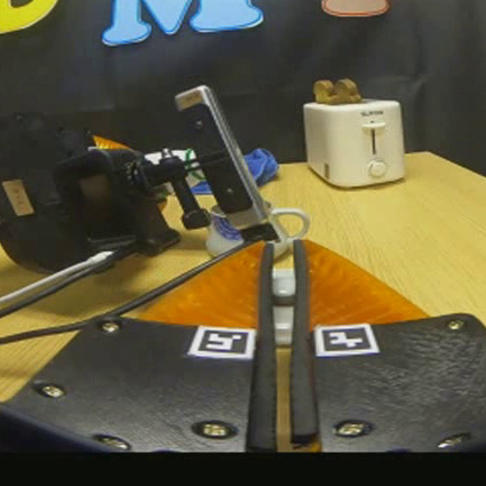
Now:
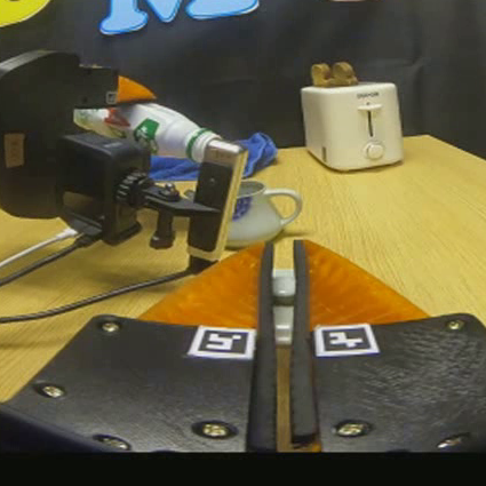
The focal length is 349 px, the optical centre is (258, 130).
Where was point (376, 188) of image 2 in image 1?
[379, 205]
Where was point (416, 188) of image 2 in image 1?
[419, 205]
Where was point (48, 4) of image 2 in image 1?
[50, 11]
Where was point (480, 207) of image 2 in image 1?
[483, 224]
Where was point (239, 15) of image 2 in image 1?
[243, 29]
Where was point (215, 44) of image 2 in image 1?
[218, 57]
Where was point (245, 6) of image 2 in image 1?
[249, 20]
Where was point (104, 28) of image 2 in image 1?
[106, 38]
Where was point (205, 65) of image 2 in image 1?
[207, 79]
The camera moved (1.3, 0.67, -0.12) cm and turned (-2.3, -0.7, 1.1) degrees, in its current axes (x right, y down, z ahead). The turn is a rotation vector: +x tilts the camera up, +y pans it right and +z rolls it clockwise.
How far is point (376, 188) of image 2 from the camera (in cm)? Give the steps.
Same point in image 1: (379, 205)
Lens distortion: too large to triangulate
Depth by eye ≈ 45.7 cm
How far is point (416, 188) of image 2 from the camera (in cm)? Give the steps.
Same point in image 1: (419, 205)
Lens distortion: too large to triangulate
Depth by eye ≈ 42.9 cm
